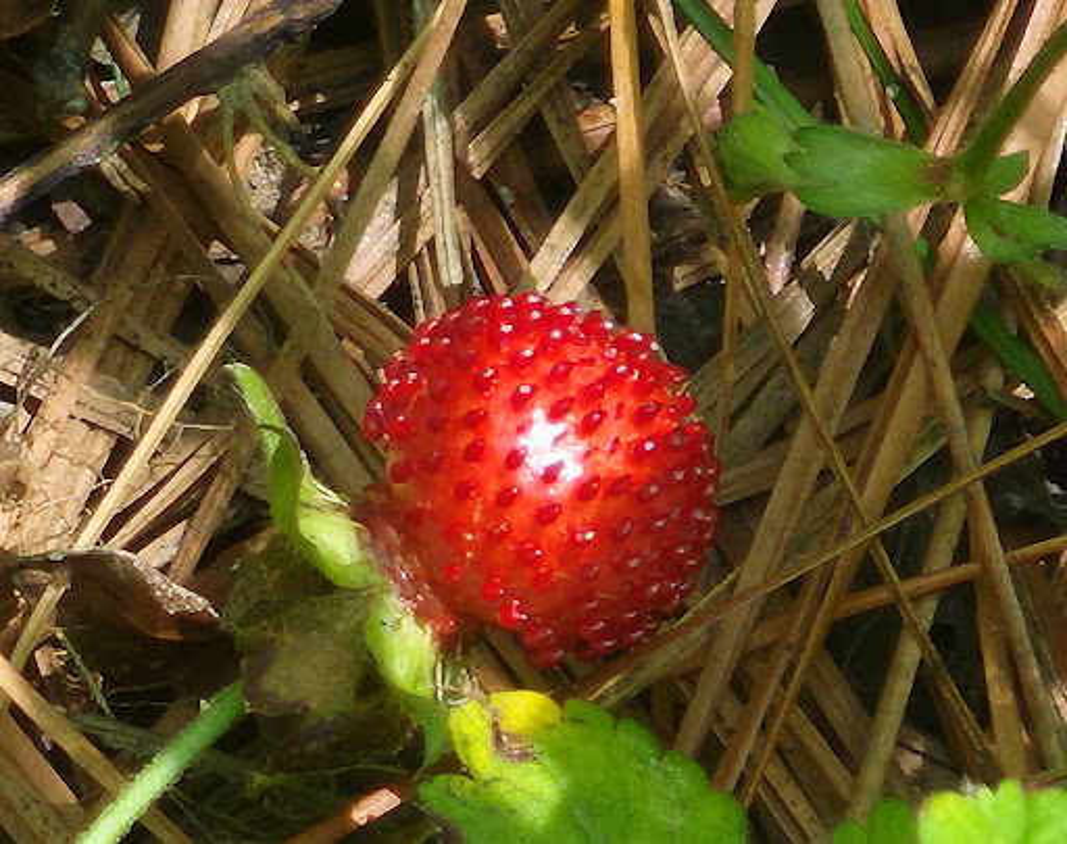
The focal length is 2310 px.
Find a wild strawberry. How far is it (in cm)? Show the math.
Location: (540, 478)
Edge pixels: (419, 328), (657, 628)
Size in pixels = √((657 − 419)² + (628 − 328)²) = 383 px
Real size ≈ 1.2 cm
Distance from the camera = focal length × real size ÷ size in pixels = 2310 × 1.2 ÷ 383 = 7.2 cm
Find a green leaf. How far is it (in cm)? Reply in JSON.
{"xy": [305, 494], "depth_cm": 7.2}
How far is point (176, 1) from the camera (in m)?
0.085
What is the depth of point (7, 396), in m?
0.082
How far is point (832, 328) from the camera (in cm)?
8.5
